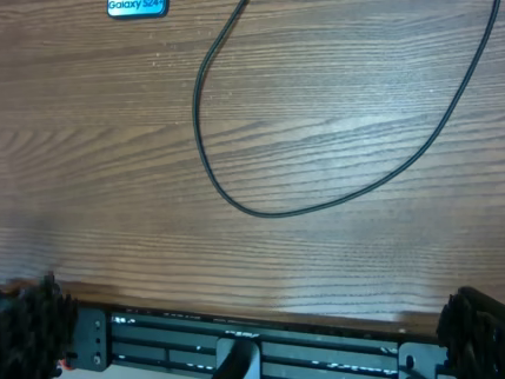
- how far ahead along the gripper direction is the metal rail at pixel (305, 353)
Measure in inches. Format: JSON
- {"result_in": 7.2}
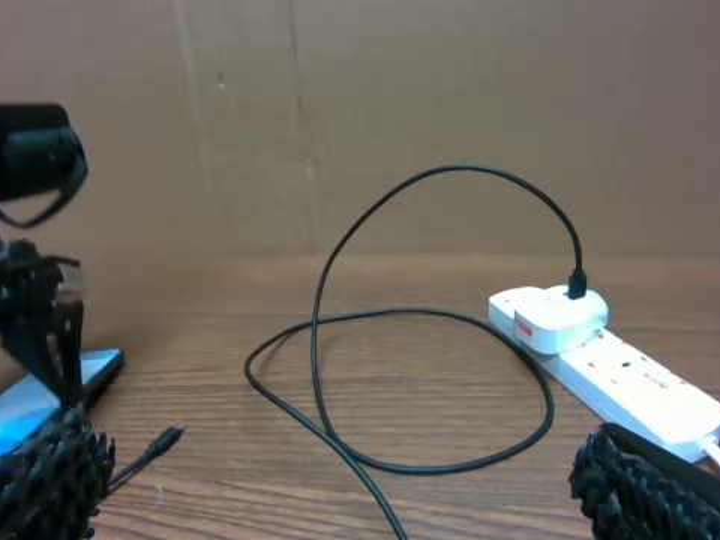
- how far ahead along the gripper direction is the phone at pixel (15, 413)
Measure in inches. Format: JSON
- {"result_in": 8.2}
